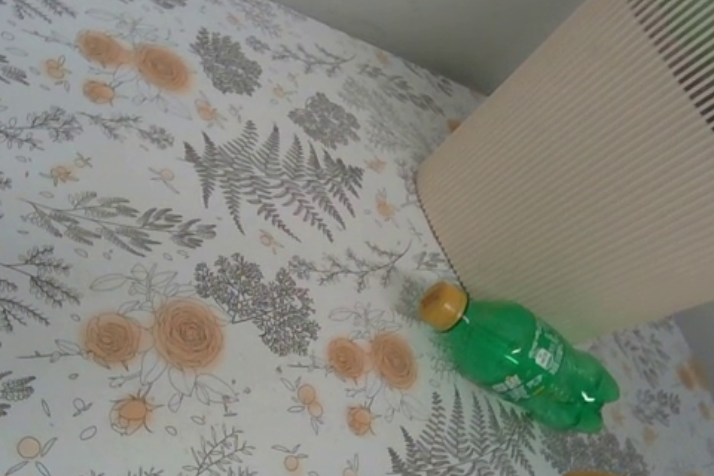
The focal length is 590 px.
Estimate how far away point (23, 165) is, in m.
0.307
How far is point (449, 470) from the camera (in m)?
0.374
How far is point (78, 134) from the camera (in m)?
0.335
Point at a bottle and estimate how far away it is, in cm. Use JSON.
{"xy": [497, 342], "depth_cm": 38.3}
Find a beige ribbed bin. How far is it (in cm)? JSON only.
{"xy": [594, 198], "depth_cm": 37.3}
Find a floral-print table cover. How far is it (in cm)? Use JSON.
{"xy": [128, 256], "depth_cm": 31.7}
